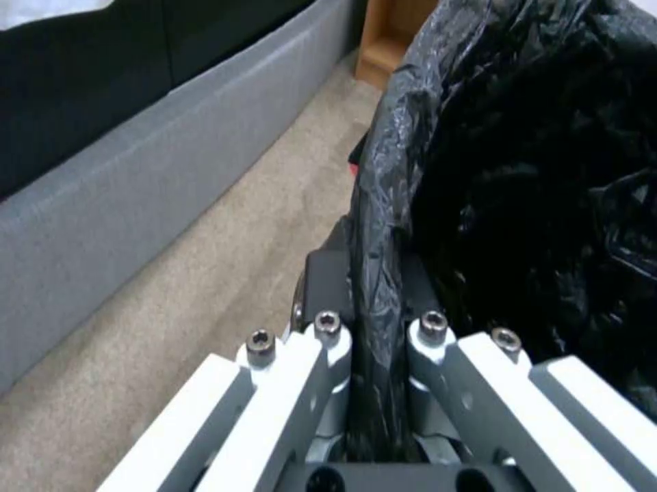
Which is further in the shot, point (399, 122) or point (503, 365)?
point (399, 122)

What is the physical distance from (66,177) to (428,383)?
44.2 cm

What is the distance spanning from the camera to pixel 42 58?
1.052 ft

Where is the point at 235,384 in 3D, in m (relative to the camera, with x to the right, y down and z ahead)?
(-0.022, 0.024, 0.078)

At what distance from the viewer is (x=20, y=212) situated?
1.119ft

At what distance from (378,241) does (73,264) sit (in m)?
0.463

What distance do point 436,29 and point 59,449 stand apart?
0.509 metres

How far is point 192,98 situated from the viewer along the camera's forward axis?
1.701ft

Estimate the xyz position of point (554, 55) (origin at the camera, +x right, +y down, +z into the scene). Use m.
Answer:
(0.105, -0.066, 0.154)

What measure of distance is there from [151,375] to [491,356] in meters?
0.488

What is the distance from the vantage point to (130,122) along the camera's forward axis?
444 mm

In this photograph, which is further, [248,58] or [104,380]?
[248,58]

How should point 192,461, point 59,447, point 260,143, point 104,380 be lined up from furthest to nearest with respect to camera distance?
point 260,143
point 104,380
point 59,447
point 192,461

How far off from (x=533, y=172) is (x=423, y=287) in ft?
0.420

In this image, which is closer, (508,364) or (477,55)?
(508,364)

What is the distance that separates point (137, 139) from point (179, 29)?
134 mm

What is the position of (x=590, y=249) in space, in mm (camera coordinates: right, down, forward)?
(154, 2, 195)

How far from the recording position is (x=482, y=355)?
0.076 m

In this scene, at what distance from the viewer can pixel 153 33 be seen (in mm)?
433

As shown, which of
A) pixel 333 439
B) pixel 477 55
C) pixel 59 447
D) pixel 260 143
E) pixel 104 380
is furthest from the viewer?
pixel 260 143

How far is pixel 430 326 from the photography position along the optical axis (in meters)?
0.090

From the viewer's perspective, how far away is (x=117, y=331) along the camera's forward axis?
0.483 metres

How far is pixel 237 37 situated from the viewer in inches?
23.50
